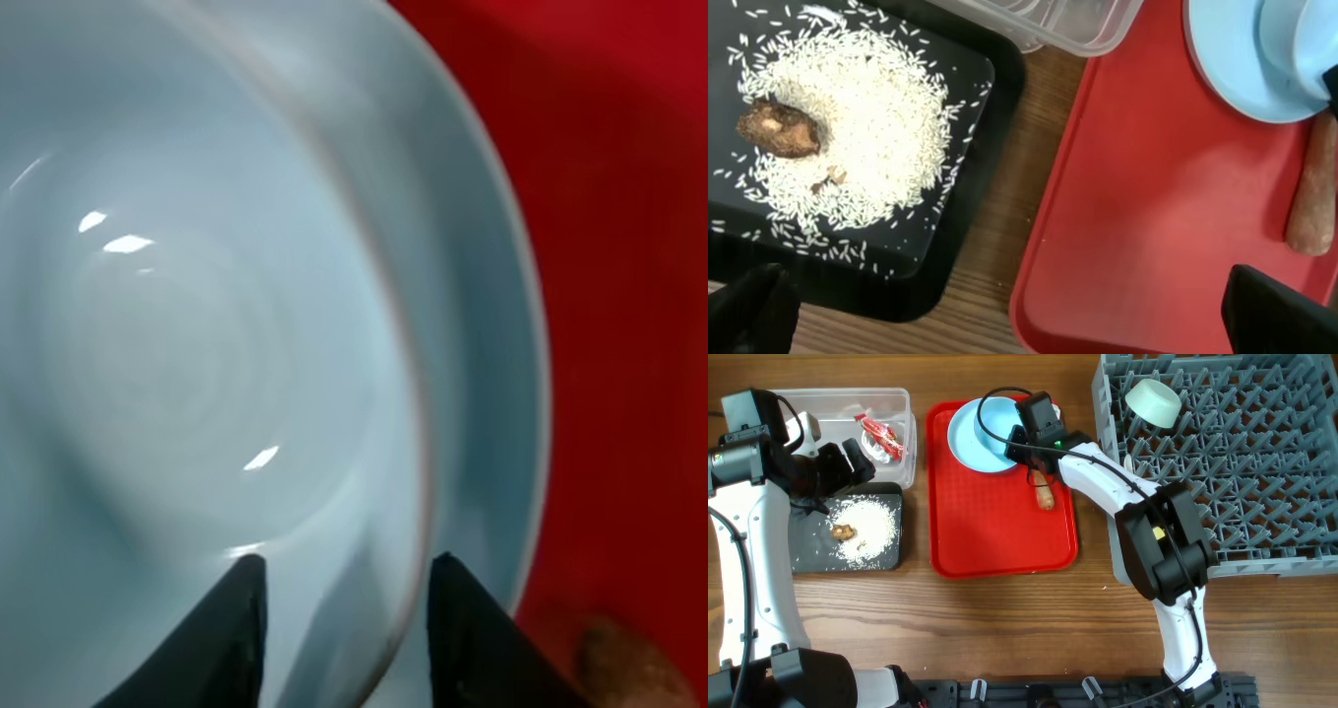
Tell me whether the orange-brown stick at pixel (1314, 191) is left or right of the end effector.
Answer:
right
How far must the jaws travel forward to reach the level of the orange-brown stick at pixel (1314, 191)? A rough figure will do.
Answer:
241 mm
